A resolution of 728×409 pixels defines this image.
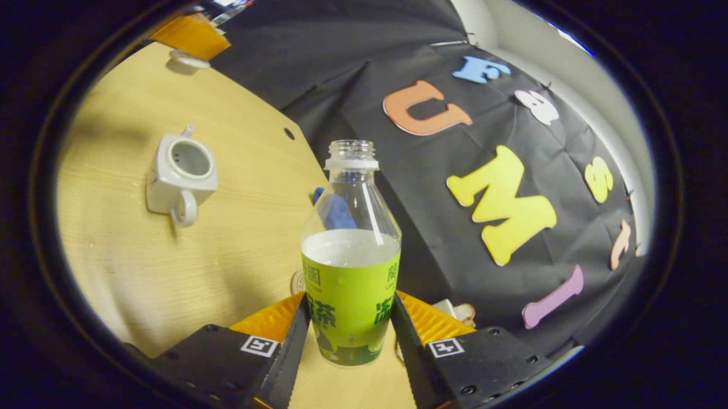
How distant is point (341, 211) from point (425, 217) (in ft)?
1.783

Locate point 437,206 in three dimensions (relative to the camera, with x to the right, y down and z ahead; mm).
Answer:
(231, 7, 605)

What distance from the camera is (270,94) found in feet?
2.537

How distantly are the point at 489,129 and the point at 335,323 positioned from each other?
0.858 metres

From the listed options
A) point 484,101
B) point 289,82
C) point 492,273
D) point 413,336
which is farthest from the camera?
point 289,82

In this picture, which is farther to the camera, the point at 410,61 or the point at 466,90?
the point at 410,61

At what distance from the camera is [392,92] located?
77.3 cm

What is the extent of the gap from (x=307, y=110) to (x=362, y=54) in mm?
479

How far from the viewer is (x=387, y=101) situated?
2.486ft

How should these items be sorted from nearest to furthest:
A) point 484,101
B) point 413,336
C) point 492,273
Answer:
point 413,336 → point 492,273 → point 484,101

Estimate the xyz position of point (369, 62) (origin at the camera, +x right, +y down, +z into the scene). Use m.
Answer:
(0.040, -0.892, 0.852)

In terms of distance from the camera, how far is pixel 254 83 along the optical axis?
65.6 cm

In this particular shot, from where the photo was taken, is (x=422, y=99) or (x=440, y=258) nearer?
(x=440, y=258)

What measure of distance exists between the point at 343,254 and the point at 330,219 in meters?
0.021

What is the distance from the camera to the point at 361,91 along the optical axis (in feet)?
2.635

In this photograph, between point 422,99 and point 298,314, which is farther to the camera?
point 422,99

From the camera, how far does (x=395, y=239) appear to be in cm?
10.6

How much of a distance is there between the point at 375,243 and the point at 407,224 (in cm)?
53.2

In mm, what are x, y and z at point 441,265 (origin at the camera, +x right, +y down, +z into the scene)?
(237, 208, 553)

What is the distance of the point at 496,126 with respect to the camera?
63.8 cm

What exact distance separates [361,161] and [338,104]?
2.894ft

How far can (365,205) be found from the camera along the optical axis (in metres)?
0.105

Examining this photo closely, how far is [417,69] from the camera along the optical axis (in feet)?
2.631
